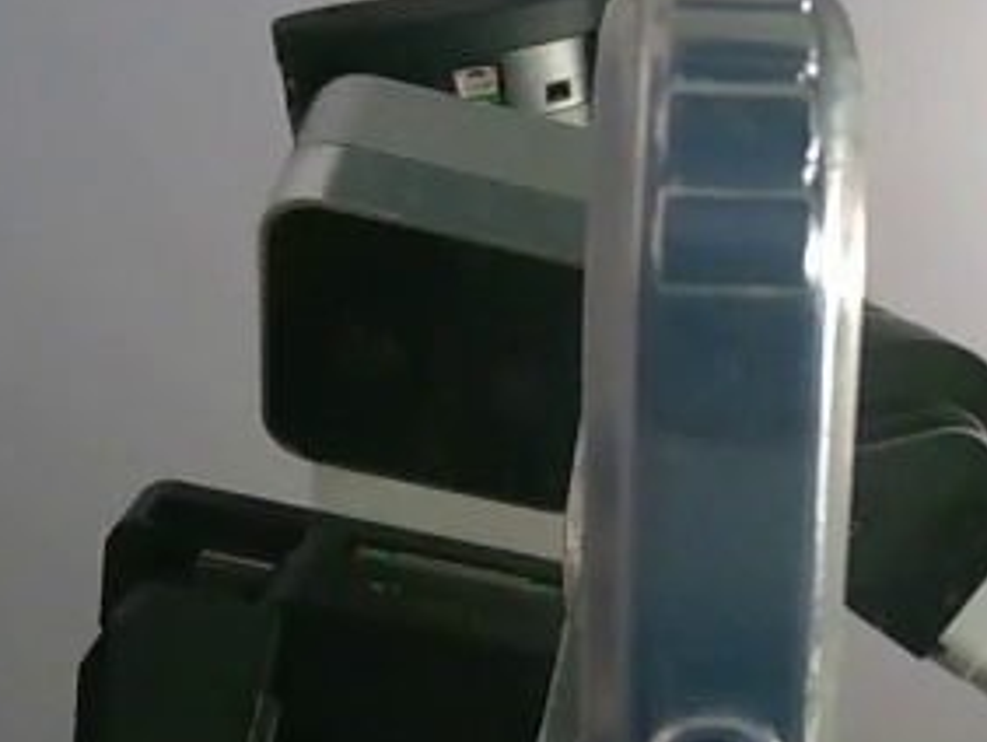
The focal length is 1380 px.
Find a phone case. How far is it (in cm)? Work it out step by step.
Pixel: (722, 211)
Endpoints: (584, 652), (835, 665)
Span in pixels = √((835 − 584)² + (665 − 652)²) = 251 px
Actual span ≈ 1.1 cm
Distance from the camera = focal length × actual span ÷ span in pixels = 1380 × 1.1 ÷ 251 = 6.0 cm
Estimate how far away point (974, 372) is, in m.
0.278
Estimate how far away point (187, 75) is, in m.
0.670
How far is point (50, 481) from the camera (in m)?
0.690
